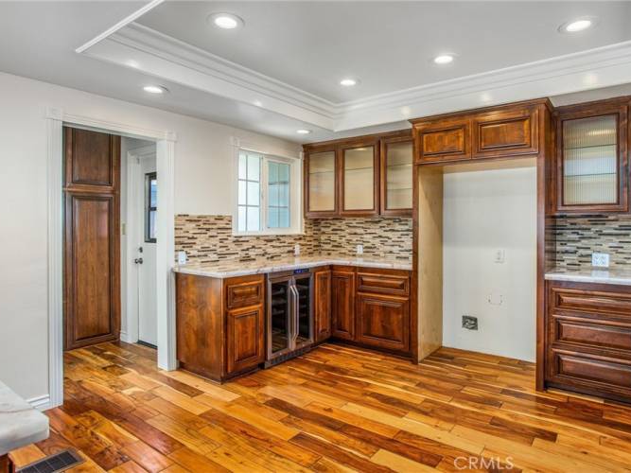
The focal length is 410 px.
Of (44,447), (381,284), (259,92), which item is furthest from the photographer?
(381,284)

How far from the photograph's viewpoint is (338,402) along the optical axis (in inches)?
118

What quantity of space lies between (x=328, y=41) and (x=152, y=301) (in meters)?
3.18

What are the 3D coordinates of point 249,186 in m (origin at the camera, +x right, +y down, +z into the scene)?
(-0.71, -0.53, 4.50)

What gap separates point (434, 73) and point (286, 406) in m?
2.77

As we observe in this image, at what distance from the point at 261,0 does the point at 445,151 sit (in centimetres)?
203

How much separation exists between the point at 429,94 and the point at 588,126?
50.7 inches

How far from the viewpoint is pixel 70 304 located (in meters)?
4.41

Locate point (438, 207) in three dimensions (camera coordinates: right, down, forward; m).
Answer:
(1.26, -0.30, 4.19)

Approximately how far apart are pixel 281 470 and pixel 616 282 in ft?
8.32

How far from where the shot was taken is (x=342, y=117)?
14.0 ft

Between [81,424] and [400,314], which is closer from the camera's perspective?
[81,424]

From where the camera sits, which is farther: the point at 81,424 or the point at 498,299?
the point at 498,299

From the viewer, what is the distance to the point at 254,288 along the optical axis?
3.56 m

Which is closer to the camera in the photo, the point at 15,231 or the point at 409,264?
the point at 15,231

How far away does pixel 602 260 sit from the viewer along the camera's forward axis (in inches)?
133

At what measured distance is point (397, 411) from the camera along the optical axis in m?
2.82

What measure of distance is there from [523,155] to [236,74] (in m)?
2.32

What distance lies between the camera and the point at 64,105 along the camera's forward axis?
10.0 feet

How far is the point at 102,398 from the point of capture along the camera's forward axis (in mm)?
3129

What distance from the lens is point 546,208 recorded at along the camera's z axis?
3.17 meters

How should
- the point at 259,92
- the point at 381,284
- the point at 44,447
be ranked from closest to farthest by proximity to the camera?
the point at 44,447
the point at 259,92
the point at 381,284

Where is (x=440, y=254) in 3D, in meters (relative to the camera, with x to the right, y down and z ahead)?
(1.30, 0.19, 4.25)
